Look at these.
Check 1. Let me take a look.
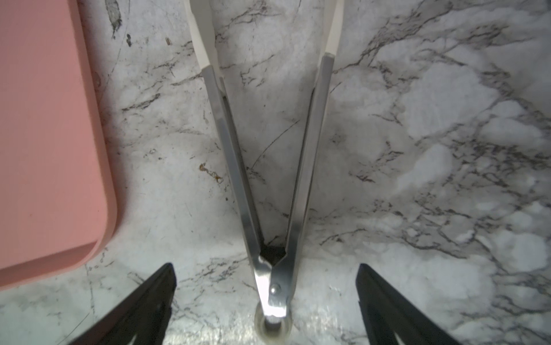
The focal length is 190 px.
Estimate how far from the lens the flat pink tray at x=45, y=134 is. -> 14.1 cm.
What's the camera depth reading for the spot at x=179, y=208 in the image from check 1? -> 13.2 cm.
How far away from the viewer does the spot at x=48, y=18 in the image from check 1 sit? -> 14.6 cm.
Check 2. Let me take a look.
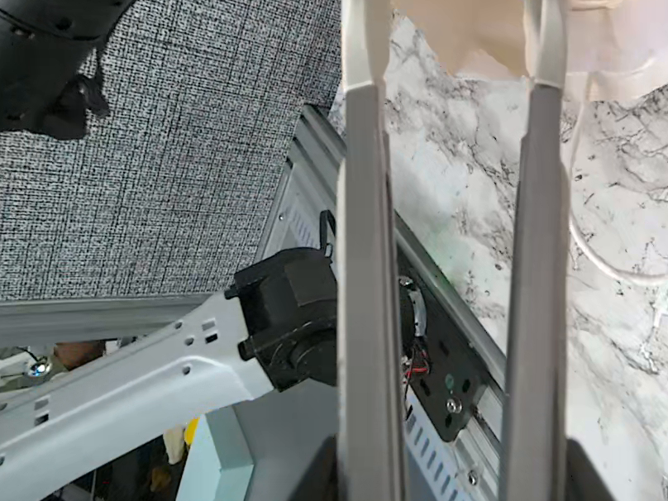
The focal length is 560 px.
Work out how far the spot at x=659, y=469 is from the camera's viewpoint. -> 30.7 cm.
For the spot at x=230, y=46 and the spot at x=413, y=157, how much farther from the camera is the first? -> 12.5 cm.
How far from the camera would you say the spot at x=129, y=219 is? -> 72.8 cm.
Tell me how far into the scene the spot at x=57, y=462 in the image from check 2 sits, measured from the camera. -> 41.0 cm.
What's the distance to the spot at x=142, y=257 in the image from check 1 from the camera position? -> 13.2 cm.
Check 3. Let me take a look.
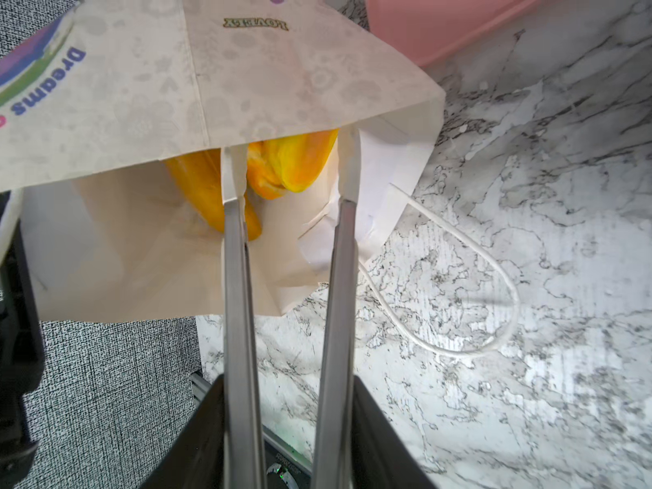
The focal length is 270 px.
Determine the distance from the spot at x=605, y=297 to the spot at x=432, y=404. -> 12.8 cm.
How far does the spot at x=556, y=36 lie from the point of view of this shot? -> 15.5 cm.
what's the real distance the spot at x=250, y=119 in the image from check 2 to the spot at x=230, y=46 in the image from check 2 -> 9.0 cm.
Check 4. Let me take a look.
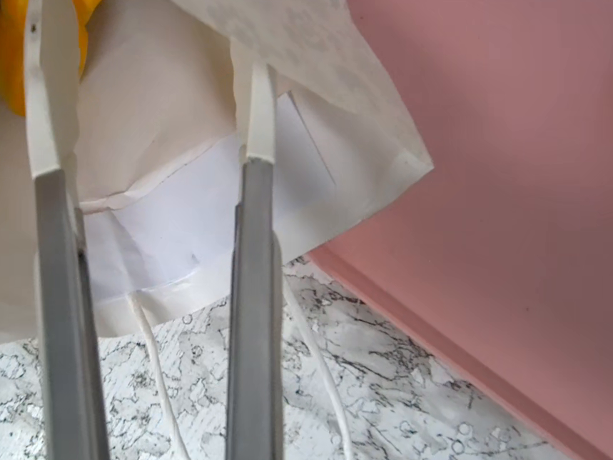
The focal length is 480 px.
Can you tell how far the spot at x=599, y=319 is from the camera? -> 25.9 cm.
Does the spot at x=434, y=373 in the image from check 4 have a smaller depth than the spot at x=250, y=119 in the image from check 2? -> Yes.
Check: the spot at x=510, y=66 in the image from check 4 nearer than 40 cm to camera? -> Yes.
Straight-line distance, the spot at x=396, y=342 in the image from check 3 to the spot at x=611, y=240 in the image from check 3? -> 14.2 cm.
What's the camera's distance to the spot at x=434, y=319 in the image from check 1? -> 11.7 cm.
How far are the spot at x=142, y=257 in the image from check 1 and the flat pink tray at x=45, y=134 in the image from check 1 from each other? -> 11.1 cm.
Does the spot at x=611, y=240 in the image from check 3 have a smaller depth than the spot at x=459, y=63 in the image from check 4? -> Yes.
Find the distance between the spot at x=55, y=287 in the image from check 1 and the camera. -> 13.6 cm.
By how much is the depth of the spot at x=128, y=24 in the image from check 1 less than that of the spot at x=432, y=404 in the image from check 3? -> 8.7 cm.
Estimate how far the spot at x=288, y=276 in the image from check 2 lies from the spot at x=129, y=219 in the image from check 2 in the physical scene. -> 36.9 cm.
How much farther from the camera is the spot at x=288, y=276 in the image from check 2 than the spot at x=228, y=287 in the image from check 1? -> 29.8 cm.
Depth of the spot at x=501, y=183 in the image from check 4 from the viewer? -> 26.2 cm.
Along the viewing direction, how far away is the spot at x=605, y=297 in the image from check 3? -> 16.1 cm.
